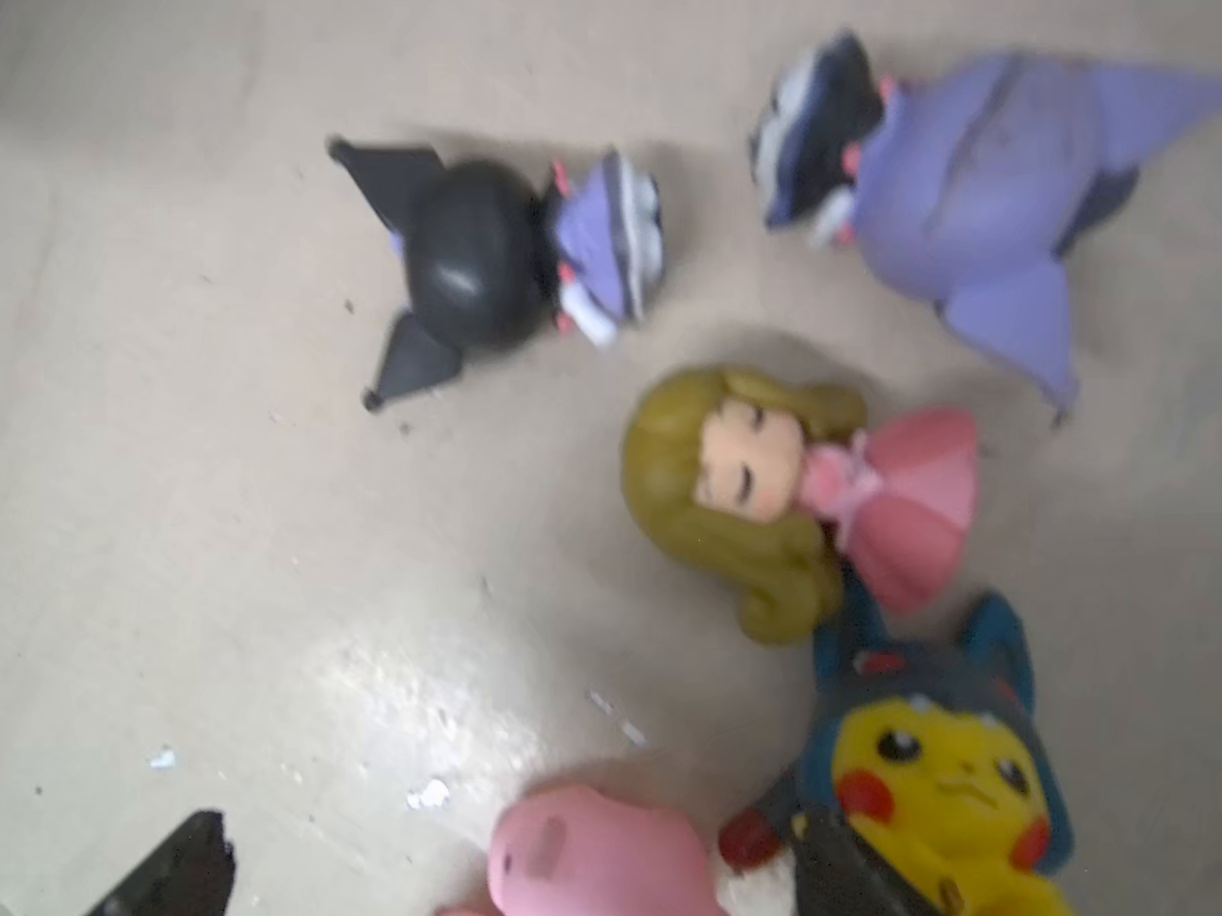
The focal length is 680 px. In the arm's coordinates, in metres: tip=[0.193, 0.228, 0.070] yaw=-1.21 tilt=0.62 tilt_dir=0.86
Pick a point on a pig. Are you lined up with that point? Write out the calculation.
Pig: pixel (602, 891)
Going straight down, the gripper lands at: (592, 735)
Gap right in the image ≈ 0.007 m
Gap up in the image ≈ -0.020 m
Image right, in the arm's axes = (cos(yaw), sin(yaw)) = (cos(-1.21), sin(-1.21)) = (0.353, -0.936)
Image up, in the arm's axes = (-sin(yaw), cos(yaw)) = (0.936, 0.353)
Move = gap right × image right + gap up × image up = 0.007 × (0.353, -0.936) + (-0.020) × (0.936, 0.353) = (-0.016, -0.014) m
Target = tip + move = (0.193, 0.228) + (-0.016, -0.014) = (0.177, 0.214) m
Distance to move = √((-0.016)² + (-0.014)²) = 0.021 m
Lined up (within 0.02 m)? 0.021 ≥ 0.02, so no
